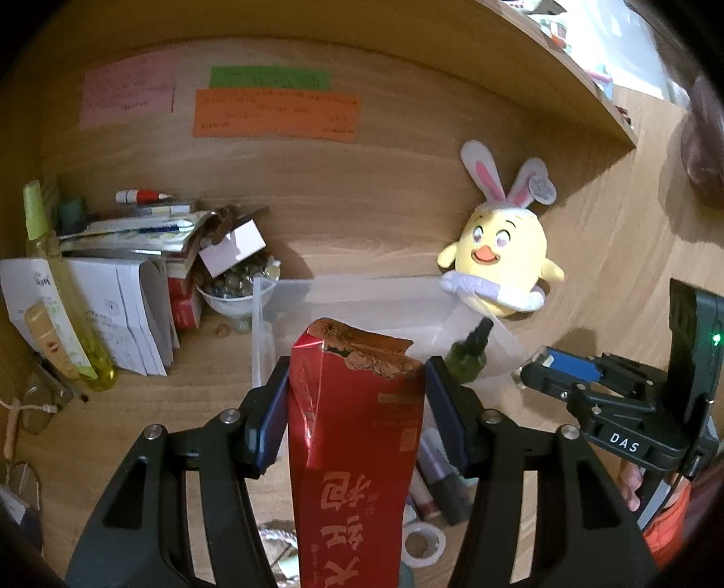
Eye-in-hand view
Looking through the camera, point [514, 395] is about 293 mm away.
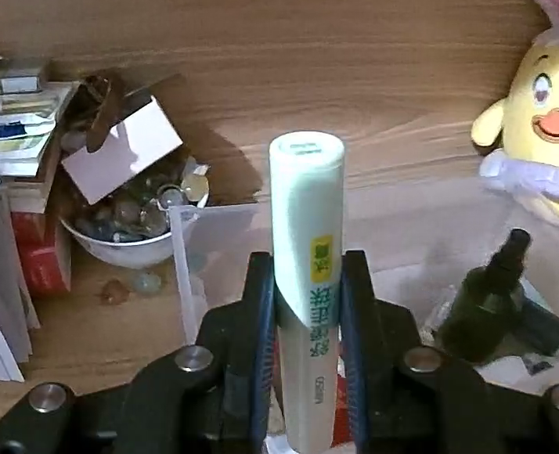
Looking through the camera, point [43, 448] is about 60 mm away.
